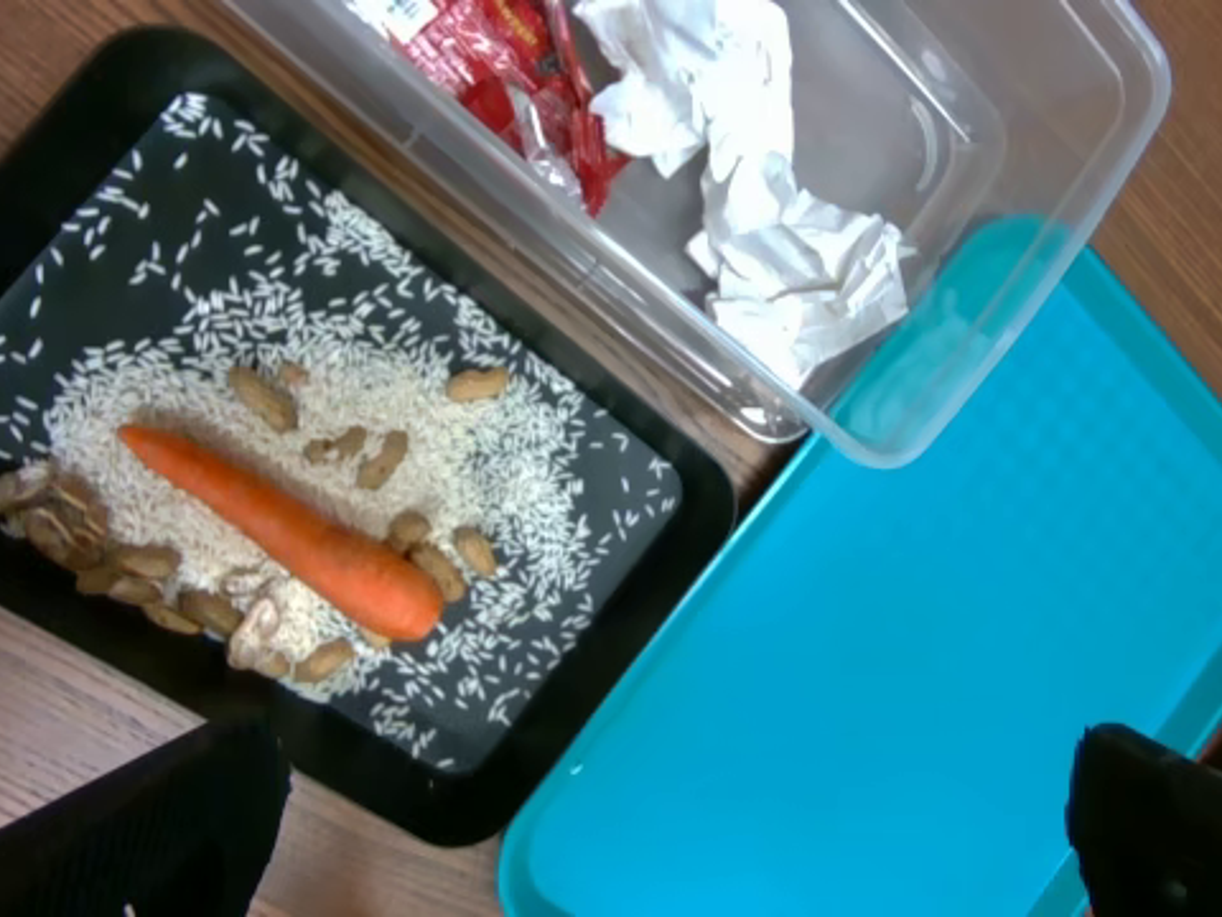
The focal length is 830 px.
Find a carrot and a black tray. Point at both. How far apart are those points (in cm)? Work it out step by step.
Carrot: pixel (362, 576), depth ≈ 30.7 cm
Black tray: pixel (154, 64), depth ≈ 28.2 cm
Difference in the image plane ≈ 19.0 cm
Depth difference = 30.7 - 28.2 = 2.5 cm
Distance = sqrt(difference in the image plane^2 + depth difference^2) = sqrt(19.0^2 + 2.5^2) = 19.2 cm
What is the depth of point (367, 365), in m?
0.322
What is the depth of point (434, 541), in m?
0.335
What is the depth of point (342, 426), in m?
0.321
